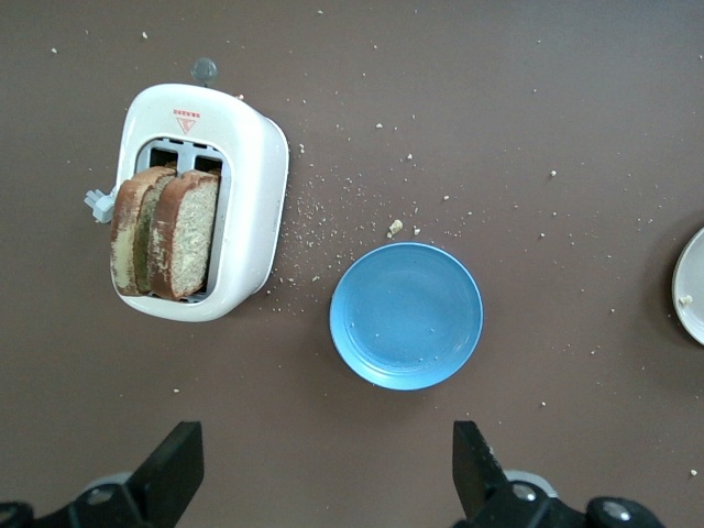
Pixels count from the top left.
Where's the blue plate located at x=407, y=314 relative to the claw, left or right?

right

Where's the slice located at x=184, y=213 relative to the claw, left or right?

left

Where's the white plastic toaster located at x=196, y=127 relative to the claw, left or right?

left

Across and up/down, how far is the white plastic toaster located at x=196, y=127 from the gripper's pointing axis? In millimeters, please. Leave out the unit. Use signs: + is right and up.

(-132, 168)

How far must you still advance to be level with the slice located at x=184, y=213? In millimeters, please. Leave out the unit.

177

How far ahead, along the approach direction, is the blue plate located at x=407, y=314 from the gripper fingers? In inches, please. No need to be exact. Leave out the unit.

16

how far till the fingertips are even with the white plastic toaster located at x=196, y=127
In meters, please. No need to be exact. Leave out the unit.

0.23

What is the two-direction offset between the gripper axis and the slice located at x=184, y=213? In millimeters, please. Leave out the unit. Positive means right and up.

(-124, 90)

